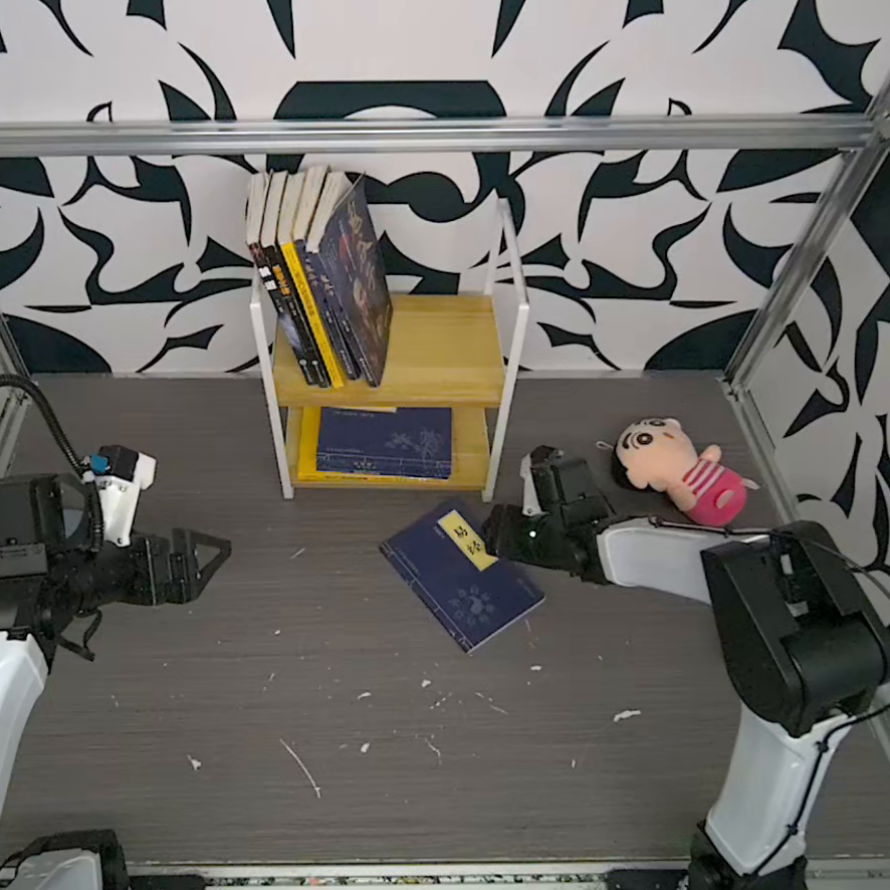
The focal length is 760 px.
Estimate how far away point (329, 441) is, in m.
1.06
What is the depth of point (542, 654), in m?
0.94
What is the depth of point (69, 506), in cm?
65.9
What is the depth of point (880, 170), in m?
0.98
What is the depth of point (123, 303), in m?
1.19
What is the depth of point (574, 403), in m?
1.24
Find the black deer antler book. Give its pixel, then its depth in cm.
(300, 320), 86.0 cm
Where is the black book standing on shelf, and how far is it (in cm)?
(261, 254), 80.0 cm
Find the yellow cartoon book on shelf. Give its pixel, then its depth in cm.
(309, 467), 106.3 cm
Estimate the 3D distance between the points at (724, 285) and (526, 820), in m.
0.83
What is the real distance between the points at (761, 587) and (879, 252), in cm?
69.2
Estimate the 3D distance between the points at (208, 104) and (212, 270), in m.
0.25
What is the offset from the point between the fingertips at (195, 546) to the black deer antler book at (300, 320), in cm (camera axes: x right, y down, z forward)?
10.6, -24.7, 6.6
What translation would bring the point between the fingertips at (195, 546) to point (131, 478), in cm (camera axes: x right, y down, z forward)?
-4.5, -7.4, -7.6
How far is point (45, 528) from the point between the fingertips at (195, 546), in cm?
19.0
